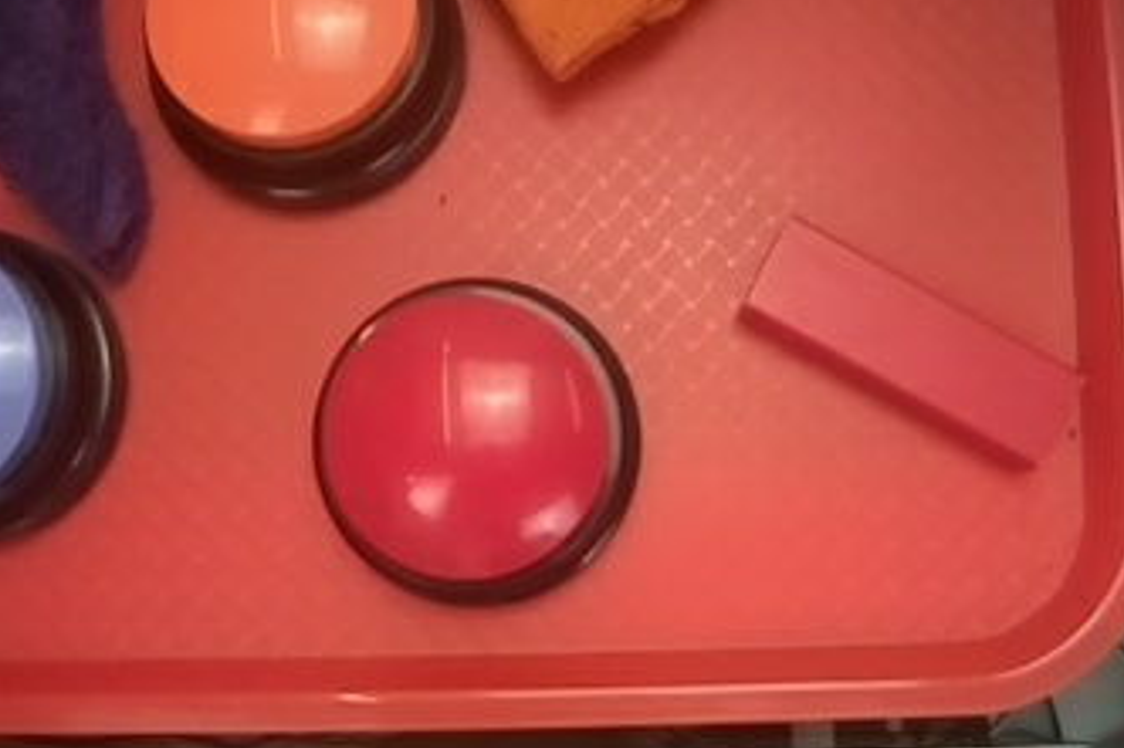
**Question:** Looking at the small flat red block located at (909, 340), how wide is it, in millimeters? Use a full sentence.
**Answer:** To grasp the small flat red block located at (909, 340), the gripper must open about 30 mm.

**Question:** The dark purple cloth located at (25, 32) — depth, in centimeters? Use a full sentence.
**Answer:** The camera sees the dark purple cloth located at (25, 32) at a depth of 30.7 cm.

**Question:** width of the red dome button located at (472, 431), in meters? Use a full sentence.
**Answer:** The true width of the red dome button located at (472, 431) is 0.085 m.

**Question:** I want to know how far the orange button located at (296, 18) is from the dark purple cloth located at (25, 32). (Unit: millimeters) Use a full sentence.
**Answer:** The orange button located at (296, 18) and the dark purple cloth located at (25, 32) sit about 89 mm from each other.

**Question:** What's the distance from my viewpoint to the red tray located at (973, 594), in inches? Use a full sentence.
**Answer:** In camera coordinates, the red tray located at (973, 594) has a depth of 12.4 in.

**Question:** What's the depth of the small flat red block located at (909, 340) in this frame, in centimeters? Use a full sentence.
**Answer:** From the lens, the small flat red block located at (909, 340) is about 29.8 cm away.

